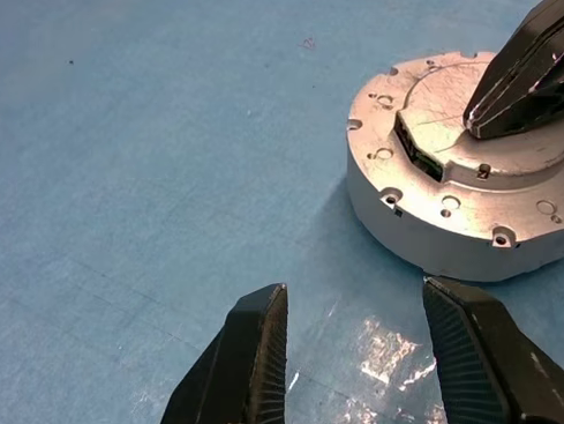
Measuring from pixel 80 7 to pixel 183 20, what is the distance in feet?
0.229

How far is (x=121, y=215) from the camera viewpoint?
18.1 centimetres

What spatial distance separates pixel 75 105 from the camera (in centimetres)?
22.5

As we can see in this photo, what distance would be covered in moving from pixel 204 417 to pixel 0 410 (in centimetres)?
11.2

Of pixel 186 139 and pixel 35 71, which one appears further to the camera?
pixel 35 71

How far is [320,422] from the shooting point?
0.424ft

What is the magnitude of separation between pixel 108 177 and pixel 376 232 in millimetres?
114

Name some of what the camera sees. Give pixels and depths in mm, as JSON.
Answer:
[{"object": "round silver metal lid", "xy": [486, 166], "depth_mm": 131}]

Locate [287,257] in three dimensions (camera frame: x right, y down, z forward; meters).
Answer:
(0.002, 0.017, 0.165)

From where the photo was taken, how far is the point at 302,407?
0.132 metres

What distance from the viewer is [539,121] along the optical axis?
0.136 metres

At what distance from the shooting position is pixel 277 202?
0.182 meters

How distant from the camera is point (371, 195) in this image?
0.143 meters

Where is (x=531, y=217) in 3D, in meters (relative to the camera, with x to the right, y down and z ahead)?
(0.072, 0.002, 0.126)

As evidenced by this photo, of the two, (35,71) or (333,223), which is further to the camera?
(35,71)

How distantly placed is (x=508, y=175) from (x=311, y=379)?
8.5cm

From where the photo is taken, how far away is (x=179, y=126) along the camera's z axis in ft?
0.687

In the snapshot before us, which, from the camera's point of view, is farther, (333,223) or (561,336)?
(333,223)
